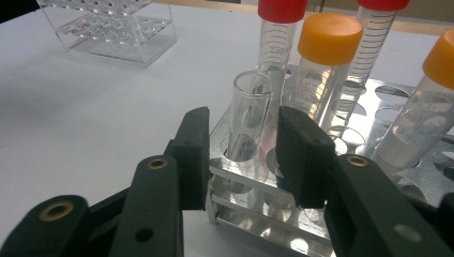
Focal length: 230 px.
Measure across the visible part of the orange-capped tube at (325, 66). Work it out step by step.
Actual size ≈ 1.9 cm
Endpoints: (301, 57), (346, 74)
Size in pixels = √((346 − 301)² + (74 − 57)²) = 48 px
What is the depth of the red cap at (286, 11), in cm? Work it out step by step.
Actual size ≈ 2.0 cm
Endpoints: (258, 11), (304, 11)
Size in pixels = 304 − 258 = 46 px
Depth = focal length × actual size / size in pixels = 230 × 2.0 / 46 = 10.0 cm
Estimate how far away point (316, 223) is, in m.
0.104
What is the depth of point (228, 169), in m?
0.107
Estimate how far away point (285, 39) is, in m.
0.107
